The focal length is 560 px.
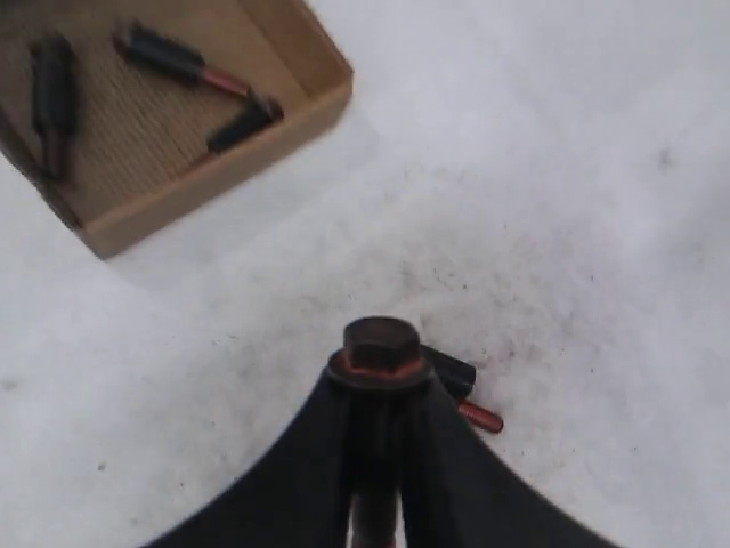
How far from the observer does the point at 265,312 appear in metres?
0.313

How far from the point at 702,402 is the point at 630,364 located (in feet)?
0.169

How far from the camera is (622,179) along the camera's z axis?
41.2cm

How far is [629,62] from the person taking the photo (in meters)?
0.462

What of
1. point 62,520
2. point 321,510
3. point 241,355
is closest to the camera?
point 321,510

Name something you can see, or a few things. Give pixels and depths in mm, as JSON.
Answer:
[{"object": "copper-coloured bolt", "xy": [379, 348], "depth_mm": 118}, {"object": "box", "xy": [218, 171], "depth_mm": 304}]

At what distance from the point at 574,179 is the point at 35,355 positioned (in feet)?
1.143

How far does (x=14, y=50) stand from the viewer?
0.324m

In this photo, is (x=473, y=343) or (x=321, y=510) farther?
(x=473, y=343)

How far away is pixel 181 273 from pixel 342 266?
0.298ft

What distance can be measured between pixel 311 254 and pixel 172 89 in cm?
13.5

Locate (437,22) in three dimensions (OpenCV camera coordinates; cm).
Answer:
(5.4, -17.2, 42.8)

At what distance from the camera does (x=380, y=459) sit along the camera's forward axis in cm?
11.7

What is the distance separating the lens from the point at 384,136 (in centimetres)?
37.8

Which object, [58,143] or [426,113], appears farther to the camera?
[426,113]

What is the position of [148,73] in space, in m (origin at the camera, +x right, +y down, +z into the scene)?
(-0.134, -0.108, 0.350)

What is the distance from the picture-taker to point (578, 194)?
39.8 cm

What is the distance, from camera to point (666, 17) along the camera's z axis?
1.627ft
